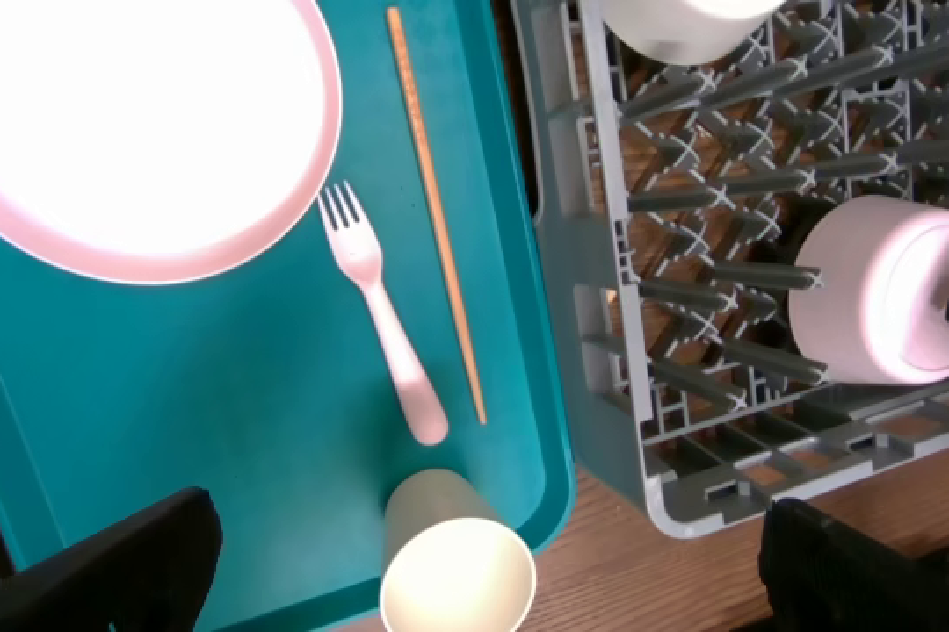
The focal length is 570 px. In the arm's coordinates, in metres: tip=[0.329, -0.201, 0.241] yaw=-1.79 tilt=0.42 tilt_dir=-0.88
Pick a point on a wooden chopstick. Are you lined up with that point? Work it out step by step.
Wooden chopstick: pixel (426, 160)
Where the gripper would land: (378, 322)
Error right in the picture ≈ 0.027 m
Error up in the picture ≈ 0.091 m
Picture right, in the arm's axes = (cos(yaw), sin(yaw)) = (cos(-1.79), sin(-1.79)) = (-0.217, -0.976)
Picture up, in the arm's axes = (-sin(yaw), cos(yaw)) = (0.976, -0.217)
Move = error right * picture right + error up * picture up = 0.027 * (-0.217, -0.976) + 0.091 * (0.976, -0.217) = (0.083, -0.046) m
Goal = tip + move = (0.329, -0.201) + (0.083, -0.046) = (0.412, -0.247) m
Distance to move = sqrt(0.083^2 + (-0.046)^2) = 0.095 m
Lined up (within 0.02 m)? 0.095 >= 0.02, so no
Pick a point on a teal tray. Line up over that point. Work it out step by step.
Teal tray: pixel (136, 392)
Where the gripper would land: (378, 322)
Error right in the picture ≈ -0.128 m
Error up in the picture ≈ -0.036 m
Picture right, in the arm's axes = (cos(yaw), sin(yaw)) = (cos(-1.79), sin(-1.79)) = (-0.217, -0.976)
Picture up, in the arm's axes = (-sin(yaw), cos(yaw)) = (0.976, -0.217)
Move = error right * picture right + error up * picture up = -0.128 * (-0.217, -0.976) + (-0.036) * (0.976, -0.217) = (-0.007, 0.133) m
Goal = tip + move = (0.329, -0.201) + (-0.007, 0.133) = (0.322, -0.068) m
Distance to move = sqrt((-0.007)^2 + 0.133^2) = 0.133 m
Lined up to begin with (within 0.02 m)? 0.133 >= 0.02, so no
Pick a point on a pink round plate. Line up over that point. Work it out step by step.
Pink round plate: pixel (136, 114)
Where the gripper would land: (378, 322)
Error right in the picture ≈ -0.117 m
Error up in the picture ≈ 0.106 m
Picture right, in the arm's axes = (cos(yaw), sin(yaw)) = (cos(-1.79), sin(-1.79)) = (-0.217, -0.976)
Picture up, in the arm's axes = (-sin(yaw), cos(yaw)) = (0.976, -0.217)
Move = error right * picture right + error up * picture up = -0.117 * (-0.217, -0.976) + 0.106 * (0.976, -0.217) = (0.129, 0.091) m
Goal = tip + move = (0.329, -0.201) + (0.129, 0.091) = (0.458, -0.110) m
Distance to move = sqrt(0.129^2 + 0.091^2) = 0.158 m
Lined up to begin with (within 0.02 m)? 0.158 >= 0.02, so no
